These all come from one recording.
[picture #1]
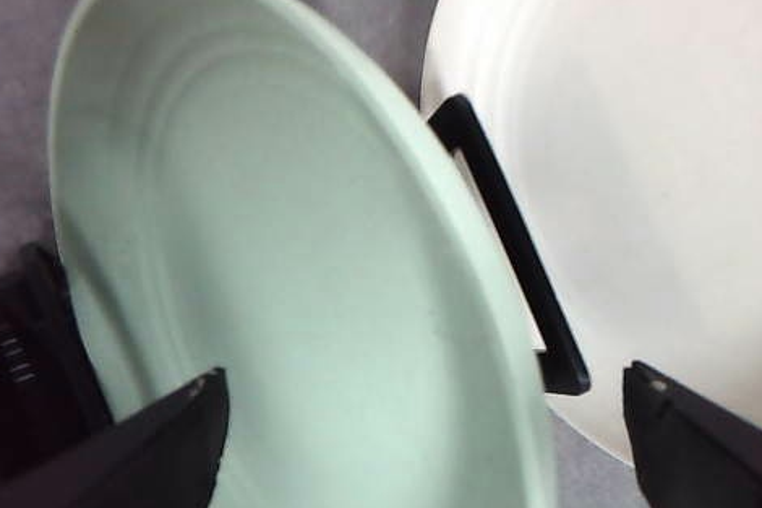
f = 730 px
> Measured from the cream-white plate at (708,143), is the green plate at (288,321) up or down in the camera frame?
down
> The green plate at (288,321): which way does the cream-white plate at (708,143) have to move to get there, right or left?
left
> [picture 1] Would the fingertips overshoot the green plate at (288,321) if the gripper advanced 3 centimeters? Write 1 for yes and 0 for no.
0
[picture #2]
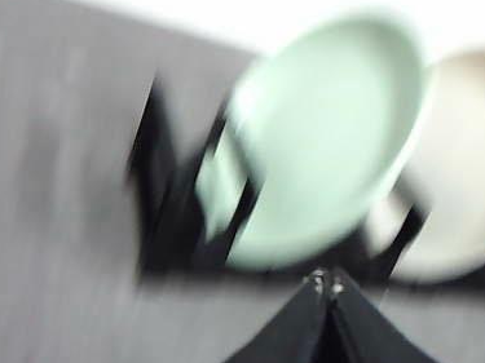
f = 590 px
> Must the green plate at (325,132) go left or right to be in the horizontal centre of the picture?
left
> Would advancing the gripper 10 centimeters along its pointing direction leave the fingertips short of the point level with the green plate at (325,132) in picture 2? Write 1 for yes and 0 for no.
1
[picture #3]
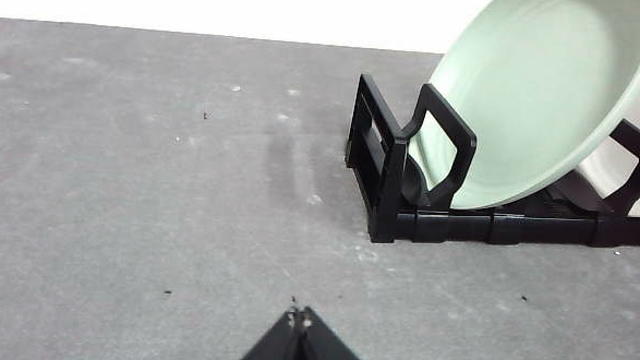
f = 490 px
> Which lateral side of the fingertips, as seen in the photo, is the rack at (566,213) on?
right
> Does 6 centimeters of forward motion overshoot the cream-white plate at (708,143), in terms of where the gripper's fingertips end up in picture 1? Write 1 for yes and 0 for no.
0
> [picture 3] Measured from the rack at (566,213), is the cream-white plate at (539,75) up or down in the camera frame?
up
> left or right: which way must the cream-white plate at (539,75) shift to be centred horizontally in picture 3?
left
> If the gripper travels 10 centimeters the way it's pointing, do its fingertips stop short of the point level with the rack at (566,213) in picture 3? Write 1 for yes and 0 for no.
1
